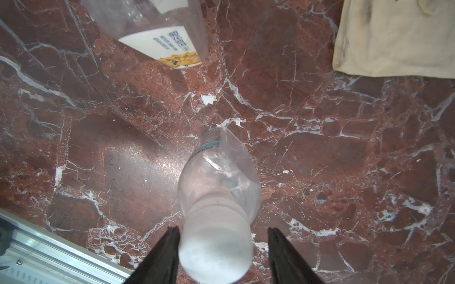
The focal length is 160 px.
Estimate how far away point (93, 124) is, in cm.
23.8
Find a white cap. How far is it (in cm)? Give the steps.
Location: (215, 247)
Endpoints: (180, 240), (251, 240)
Size in the image = 251 - 180 = 71 px
Actual size: about 3.7 cm
Depth = focal length * actual size / size in the image = 160 * 3.7 / 71 = 8.3 cm
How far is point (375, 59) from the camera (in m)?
0.202
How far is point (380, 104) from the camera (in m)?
0.222
